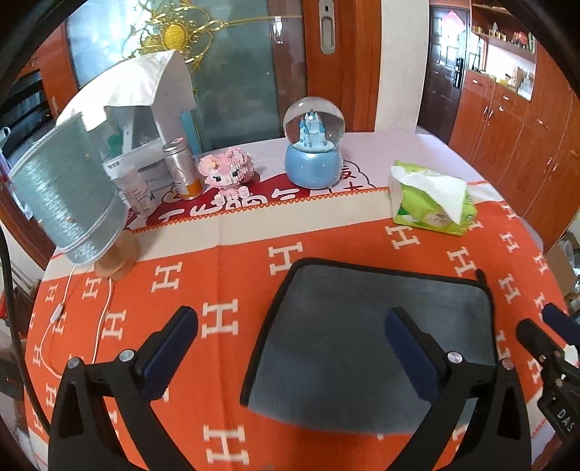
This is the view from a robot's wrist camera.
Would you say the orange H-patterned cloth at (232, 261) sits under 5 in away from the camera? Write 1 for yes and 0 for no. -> 0
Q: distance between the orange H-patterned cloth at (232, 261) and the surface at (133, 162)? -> approximately 11.3 in
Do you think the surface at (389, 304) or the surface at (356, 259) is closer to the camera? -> the surface at (389, 304)
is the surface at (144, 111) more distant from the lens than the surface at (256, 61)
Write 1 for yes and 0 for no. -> 0
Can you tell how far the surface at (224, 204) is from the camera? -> approximately 14.5 in
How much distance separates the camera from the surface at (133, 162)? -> approximately 13.0 in
